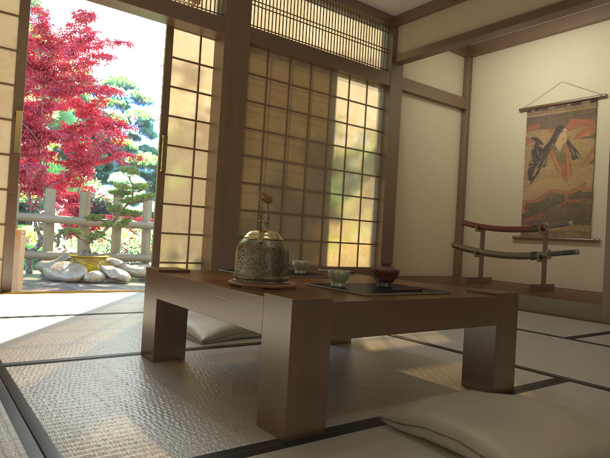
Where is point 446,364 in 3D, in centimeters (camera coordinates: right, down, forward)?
(60, 57, 224)

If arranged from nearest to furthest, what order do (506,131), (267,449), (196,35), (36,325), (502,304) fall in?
(267,449) → (502,304) → (36,325) → (196,35) → (506,131)

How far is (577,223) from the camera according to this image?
216 inches

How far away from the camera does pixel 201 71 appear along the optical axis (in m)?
4.67

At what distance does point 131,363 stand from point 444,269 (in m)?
5.15

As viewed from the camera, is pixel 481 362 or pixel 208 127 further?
pixel 208 127

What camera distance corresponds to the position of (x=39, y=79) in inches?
247

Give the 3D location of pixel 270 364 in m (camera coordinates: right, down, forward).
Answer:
(-0.09, 0.35, 1.36)

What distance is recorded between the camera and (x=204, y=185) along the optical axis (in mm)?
4712

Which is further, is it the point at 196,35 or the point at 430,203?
the point at 430,203

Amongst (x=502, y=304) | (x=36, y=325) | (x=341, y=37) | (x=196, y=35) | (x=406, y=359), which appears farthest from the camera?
(x=341, y=37)

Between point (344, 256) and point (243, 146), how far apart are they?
162 cm

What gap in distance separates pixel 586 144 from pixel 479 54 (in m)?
1.84

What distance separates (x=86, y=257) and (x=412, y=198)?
3.75 metres

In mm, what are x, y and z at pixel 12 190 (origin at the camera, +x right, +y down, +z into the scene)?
(-2100, -276, 3797)

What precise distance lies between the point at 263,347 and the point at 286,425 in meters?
0.20

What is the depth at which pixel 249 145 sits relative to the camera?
15.9 ft

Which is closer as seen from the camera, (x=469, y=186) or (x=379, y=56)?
(x=379, y=56)

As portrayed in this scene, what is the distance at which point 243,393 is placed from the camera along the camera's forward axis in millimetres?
1671

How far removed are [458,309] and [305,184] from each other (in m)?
3.66

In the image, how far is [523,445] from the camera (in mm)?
1167

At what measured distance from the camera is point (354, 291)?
5.27 ft

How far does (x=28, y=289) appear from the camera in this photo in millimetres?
4763
